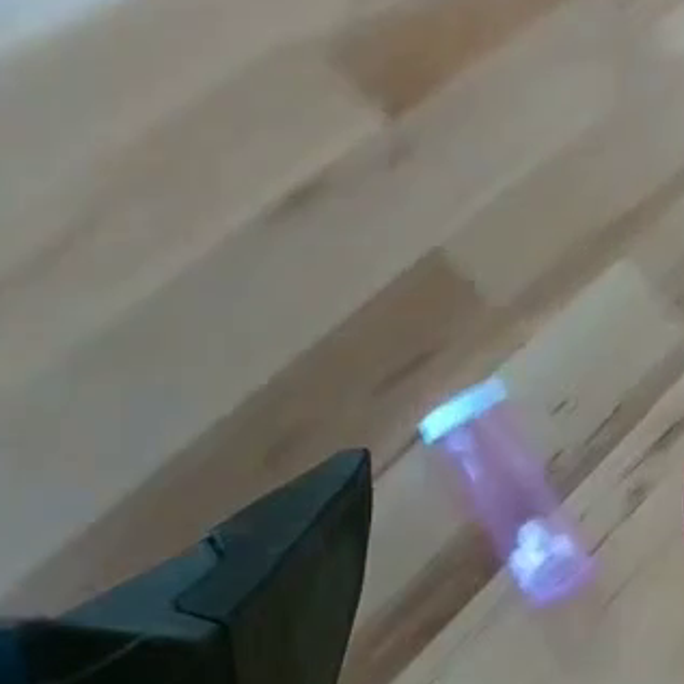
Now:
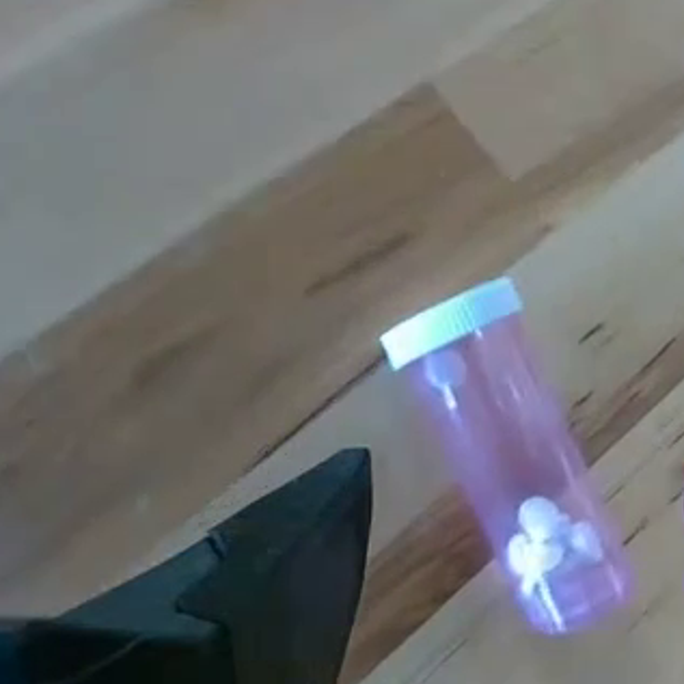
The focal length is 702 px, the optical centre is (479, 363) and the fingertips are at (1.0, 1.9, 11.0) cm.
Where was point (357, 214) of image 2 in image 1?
[395, 341]
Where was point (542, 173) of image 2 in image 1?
[520, 299]
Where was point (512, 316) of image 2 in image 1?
[503, 401]
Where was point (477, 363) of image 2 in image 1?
[482, 435]
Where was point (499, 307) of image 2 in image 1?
[494, 396]
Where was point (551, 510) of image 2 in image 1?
[538, 529]
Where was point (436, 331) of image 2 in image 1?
[454, 415]
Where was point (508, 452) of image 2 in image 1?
[507, 493]
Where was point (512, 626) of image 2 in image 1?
[518, 612]
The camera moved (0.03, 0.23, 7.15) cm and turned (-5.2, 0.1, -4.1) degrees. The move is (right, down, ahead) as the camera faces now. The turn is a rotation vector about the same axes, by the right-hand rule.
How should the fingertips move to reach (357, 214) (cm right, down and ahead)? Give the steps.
In image 1: (395, 341)
Lens distortion: small
With the camera's turn undone = (395, 341) rotated by (5.2, -0.1, 4.1) degrees = (397, 271)
Disparity in y = 271 - 214 = 57 px
Pixels from centre = 271 - 363 = -92 px
Depth = (focal length * move down - pixels from centre * move ahead) / disparity = (702 * 0.23 - (-92) * 7.15) / 57 = (161.46 - (-657.8)) / 57 = 819.26 / 57 = 14.4 cm
Right of the camera = (x - centre x) * depth / focal length = (357 - 479) * 14.4 / 702 = -2.5 cm
Down from the camera = (y - centre y) * depth / focal length = (214 - 363) * 14.4 / 702 = -3.1 cm
From the fingertips = (right, down, depth) - fingertips = (-2.5, -3.1, 14.4) - (1.0, 1.9, 11.0) = (-3.5, -5.0, 3.4) cm
If I closed now, would that point be between the fingertips? no
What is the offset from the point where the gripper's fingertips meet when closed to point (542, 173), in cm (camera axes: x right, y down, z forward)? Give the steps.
In image 1: (520, 299)
Lens distortion: small
With the camera's turn undone = (520, 299) rotated by (5.2, -0.1, 4.1) degrees = (526, 237)
Disparity in y = 237 - 173 = 64 px
Pixels from centre = 237 - 363 = -126 px
Depth = (focal length * move down - pixels from centre * move ahead) / disparity = (702 * 0.23 - (-126) * 7.15) / 64 = (161.46 - (-900.9)) / 64 = 1062.36 / 64 = 16.6 cm
Right of the camera = (x - centre x) * depth / focal length = (542 - 479) * 16.6 / 702 = 1.5 cm
Down from the camera = (y - centre y) * depth / focal length = (173 - 363) * 16.6 / 702 = -4.5 cm
From the fingertips = (right, down, depth) - fingertips = (1.5, -4.5, 16.6) - (1.0, 1.9, 11.0) = (0.5, -6.4, 5.6) cm
If I closed now, would that point be between the fingertips? no
